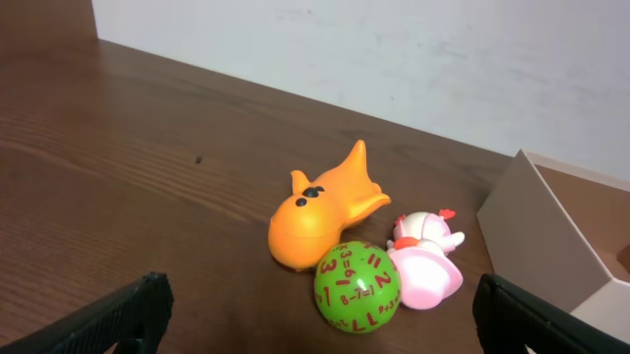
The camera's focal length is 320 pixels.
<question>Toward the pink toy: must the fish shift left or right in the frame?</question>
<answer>right</answer>
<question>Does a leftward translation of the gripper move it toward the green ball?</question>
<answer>no</answer>
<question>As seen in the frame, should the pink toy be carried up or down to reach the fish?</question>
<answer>up</answer>
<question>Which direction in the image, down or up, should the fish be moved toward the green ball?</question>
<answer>down</answer>
